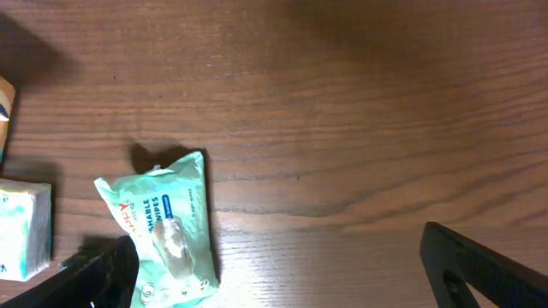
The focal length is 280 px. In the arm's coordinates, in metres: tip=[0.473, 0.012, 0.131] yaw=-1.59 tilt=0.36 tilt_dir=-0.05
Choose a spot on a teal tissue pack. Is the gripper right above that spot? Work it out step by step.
Teal tissue pack: at (26, 197)
Where the gripper would land: (269, 183)
Gap right in the picture ≈ -0.182 m
Gap up in the picture ≈ -0.007 m
Picture right, in the arm's axes = (cos(yaw), sin(yaw)) = (cos(-1.59), sin(-1.59)) = (-0.019, -1.000)
Picture up, in the arm's axes = (-sin(yaw), cos(yaw)) = (1.000, -0.019)
Move = gap right × picture right + gap up × picture up = -0.182 × (-0.019, -1.000) + (-0.007) × (1.000, -0.019) = (-0.004, 0.182) m
New position = tip + move = (0.473, 0.012) + (-0.004, 0.182) = (0.469, 0.194) m
Length of the move = √((-0.004)² + 0.182²) = 0.182 m
Lined up (within 0.02 m)? 0.182 ≥ 0.02, so no
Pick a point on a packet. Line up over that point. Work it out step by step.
Packet: at (155, 200)
Where the gripper would land: (269, 183)
Gap right in the picture ≈ -0.082 m
Gap up in the picture ≈ -0.007 m
Picture right, in the arm's axes = (cos(yaw), sin(yaw)) = (cos(-1.59), sin(-1.59)) = (-0.019, -1.000)
Picture up, in the arm's axes = (-sin(yaw), cos(yaw)) = (1.000, -0.019)
Move = gap right × picture right + gap up × picture up = -0.082 × (-0.019, -1.000) + (-0.007) × (1.000, -0.019) = (-0.005, 0.082) m
New position = tip + move = (0.473, 0.012) + (-0.005, 0.082) = (0.468, 0.094) m
Length of the move = √((-0.005)² + 0.082²) = 0.082 m
Lined up already (within 0.02 m)? 0.082 ≥ 0.02, so no
